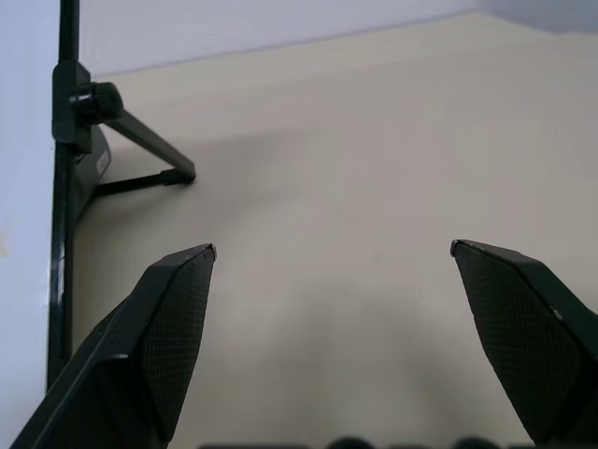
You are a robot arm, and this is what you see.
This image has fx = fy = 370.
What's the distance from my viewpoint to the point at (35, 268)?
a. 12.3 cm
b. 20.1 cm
a
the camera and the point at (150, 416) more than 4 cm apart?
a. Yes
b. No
a
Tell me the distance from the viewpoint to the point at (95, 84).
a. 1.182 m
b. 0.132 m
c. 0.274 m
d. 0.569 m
b
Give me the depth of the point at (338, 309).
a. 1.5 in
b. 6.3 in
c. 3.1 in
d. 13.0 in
b
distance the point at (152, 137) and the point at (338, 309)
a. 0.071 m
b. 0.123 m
b
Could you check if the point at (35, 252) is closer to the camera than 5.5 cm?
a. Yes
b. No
b
